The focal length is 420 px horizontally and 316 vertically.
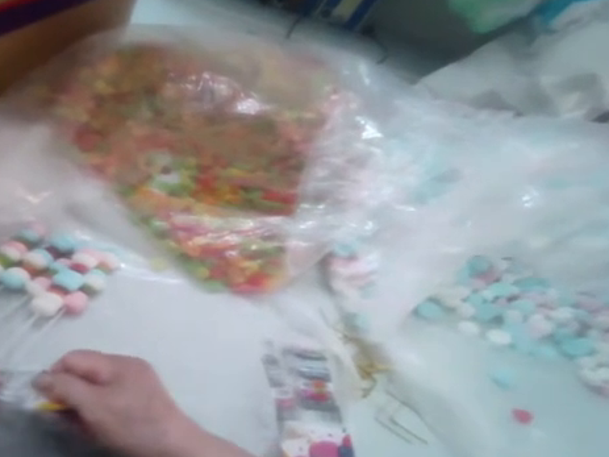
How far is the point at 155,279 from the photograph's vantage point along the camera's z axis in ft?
1.445

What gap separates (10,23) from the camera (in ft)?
1.360

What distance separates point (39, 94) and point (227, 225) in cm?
32.8

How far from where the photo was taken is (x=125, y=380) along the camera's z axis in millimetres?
237

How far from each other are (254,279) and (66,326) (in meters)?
0.221

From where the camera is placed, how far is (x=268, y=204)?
600 mm

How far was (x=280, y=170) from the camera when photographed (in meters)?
0.659

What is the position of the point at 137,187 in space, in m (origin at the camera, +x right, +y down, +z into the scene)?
(-0.205, -0.072, 0.501)

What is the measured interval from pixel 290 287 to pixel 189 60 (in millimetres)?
455

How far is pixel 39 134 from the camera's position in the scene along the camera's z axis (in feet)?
1.341

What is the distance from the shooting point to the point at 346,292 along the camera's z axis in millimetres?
561

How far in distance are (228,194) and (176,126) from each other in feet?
0.542

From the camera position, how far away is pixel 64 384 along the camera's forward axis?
0.235 m

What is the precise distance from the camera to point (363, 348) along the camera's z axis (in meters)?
0.516

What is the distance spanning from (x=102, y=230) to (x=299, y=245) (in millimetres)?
229

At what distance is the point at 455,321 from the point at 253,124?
443 mm

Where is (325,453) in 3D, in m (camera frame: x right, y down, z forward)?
(0.019, 0.272, 0.396)

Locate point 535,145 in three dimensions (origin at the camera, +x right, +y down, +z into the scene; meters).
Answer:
(0.283, -0.142, 0.710)
